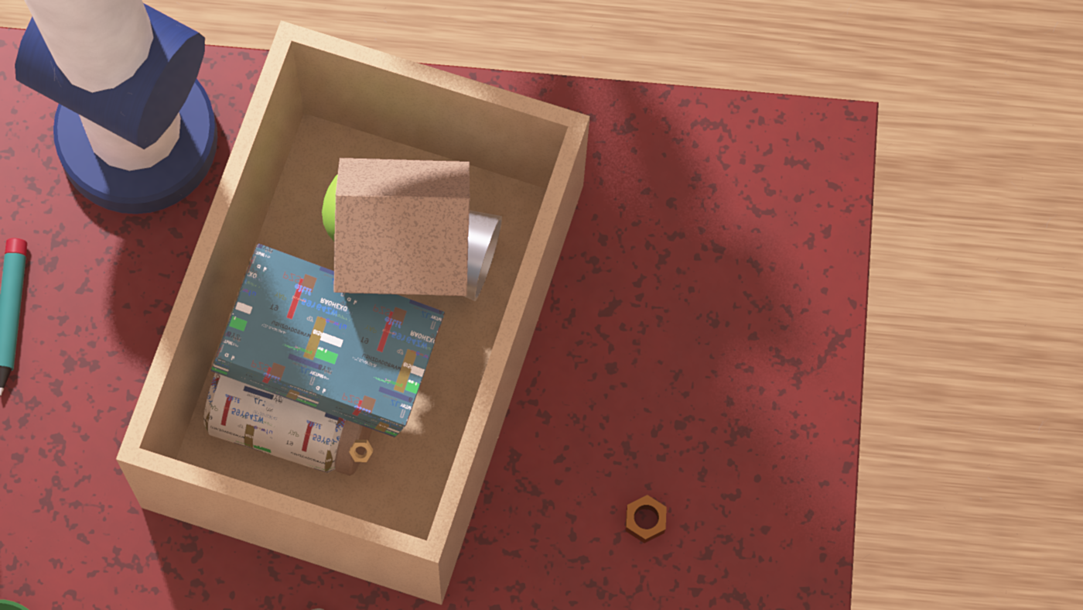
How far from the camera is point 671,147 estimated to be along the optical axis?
98.34 inches

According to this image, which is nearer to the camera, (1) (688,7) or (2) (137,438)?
(2) (137,438)

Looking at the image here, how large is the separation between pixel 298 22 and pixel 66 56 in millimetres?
1321

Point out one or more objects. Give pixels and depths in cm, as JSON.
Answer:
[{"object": "box", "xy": [327, 342], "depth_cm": 227.9}]

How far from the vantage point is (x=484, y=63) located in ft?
11.475

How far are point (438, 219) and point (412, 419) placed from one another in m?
0.250

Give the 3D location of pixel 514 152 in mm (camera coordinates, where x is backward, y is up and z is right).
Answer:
(-2421, 126, -22)

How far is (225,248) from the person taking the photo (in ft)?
7.665

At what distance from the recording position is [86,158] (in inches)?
96.42

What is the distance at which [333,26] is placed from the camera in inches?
138.09

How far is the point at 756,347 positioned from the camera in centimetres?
244.8

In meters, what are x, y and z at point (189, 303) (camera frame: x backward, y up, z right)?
(-2.274, 0.002, -0.274)

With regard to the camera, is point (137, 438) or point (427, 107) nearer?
point (137, 438)

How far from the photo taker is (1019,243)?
344.4cm

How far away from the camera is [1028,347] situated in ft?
11.182

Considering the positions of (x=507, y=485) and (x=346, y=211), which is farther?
(x=507, y=485)

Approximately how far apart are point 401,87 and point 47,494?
44.4 cm

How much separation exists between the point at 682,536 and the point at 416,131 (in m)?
0.405
